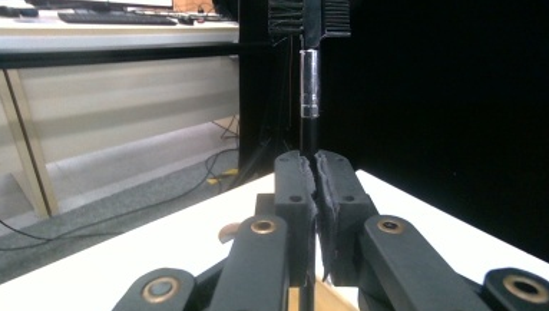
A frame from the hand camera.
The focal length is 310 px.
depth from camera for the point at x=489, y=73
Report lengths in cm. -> 74.1 centimetres
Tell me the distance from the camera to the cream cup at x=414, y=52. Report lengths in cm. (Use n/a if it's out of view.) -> n/a
